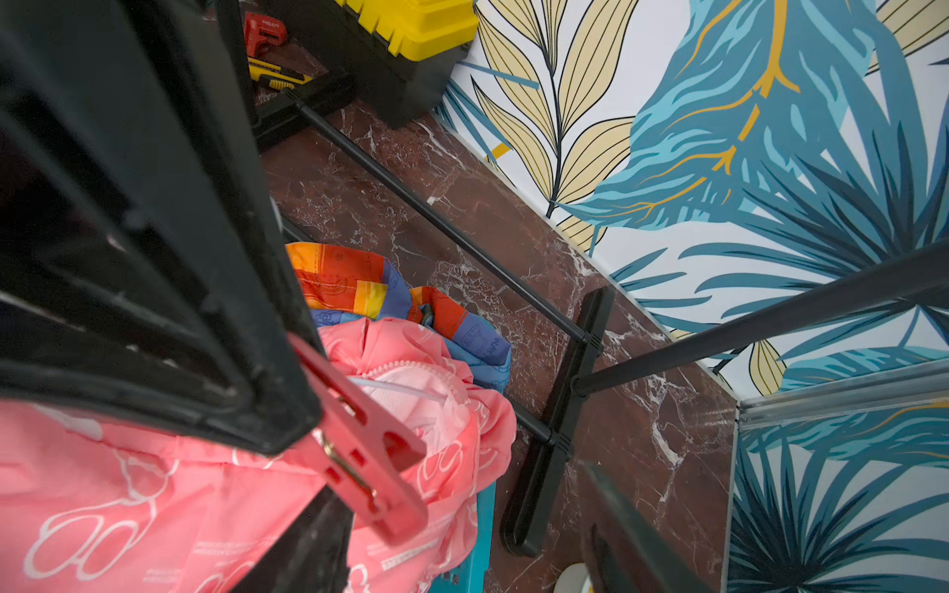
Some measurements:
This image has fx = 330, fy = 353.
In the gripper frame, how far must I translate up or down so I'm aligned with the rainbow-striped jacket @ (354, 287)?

Move the gripper 4.2cm down.

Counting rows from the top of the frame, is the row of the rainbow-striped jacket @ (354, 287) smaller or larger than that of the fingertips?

The row number is smaller for the rainbow-striped jacket @ (354, 287).

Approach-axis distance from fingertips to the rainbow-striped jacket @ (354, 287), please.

That'd be 20.5cm.

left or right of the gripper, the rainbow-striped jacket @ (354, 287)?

I'm going with left.

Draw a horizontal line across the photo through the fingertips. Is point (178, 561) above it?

No.

